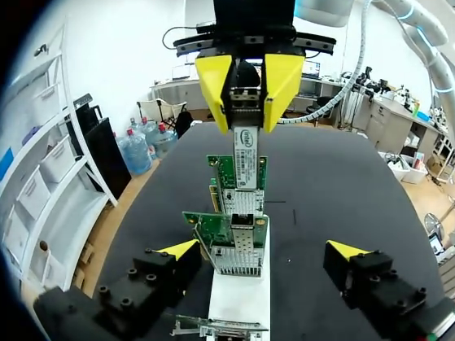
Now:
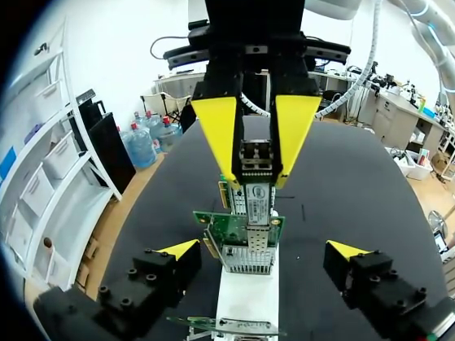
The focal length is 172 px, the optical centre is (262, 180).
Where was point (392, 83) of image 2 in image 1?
[386, 88]
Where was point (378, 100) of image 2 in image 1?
[372, 105]
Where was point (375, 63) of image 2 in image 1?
[369, 68]
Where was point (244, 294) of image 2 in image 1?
[235, 295]
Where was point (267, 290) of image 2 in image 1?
[257, 293]
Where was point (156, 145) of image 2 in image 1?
[152, 151]
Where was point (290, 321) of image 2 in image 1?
[282, 323]
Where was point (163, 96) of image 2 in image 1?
[159, 102]
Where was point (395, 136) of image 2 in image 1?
[390, 140]
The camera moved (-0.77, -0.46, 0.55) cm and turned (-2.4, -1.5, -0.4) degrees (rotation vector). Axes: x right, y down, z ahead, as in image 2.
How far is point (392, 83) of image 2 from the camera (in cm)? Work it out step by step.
Match in image 1: (386, 88)
Lens distortion: too large to triangulate
Depth by eye ≈ 132.4 cm
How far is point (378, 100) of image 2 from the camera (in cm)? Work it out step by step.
Match in image 1: (372, 105)
Lens distortion: too large to triangulate
Depth by eye ≈ 151.5 cm
